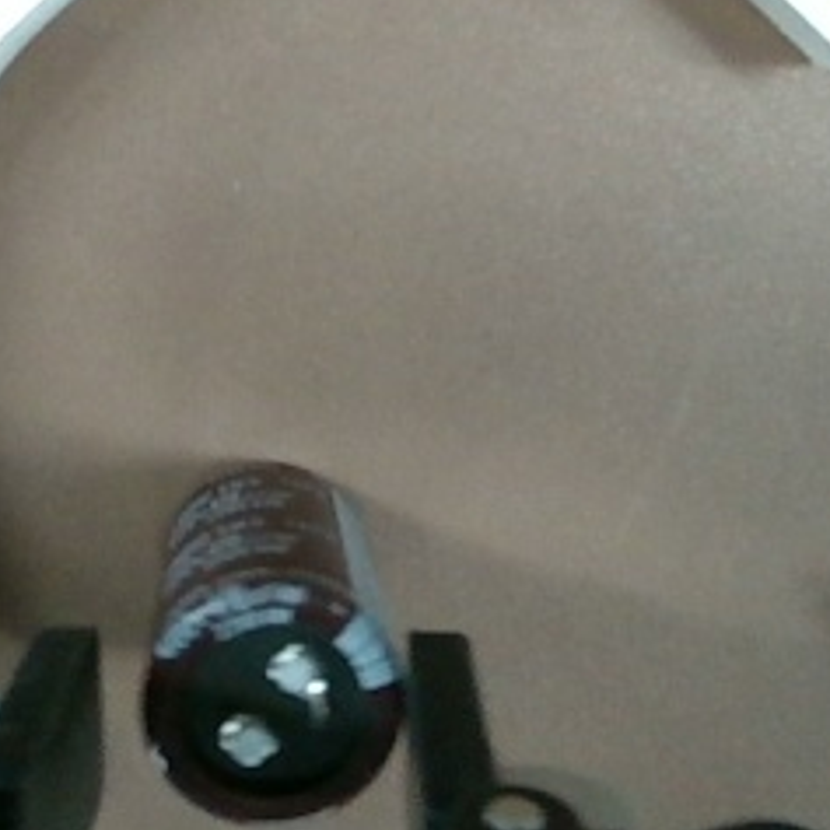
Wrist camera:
Is the capacitor too broad to fit between fingers with a 0.5 in opening? True or false?
True.
For the capacitor to end up horizontally centred in the image, which way sideways does it need to move?
Right.
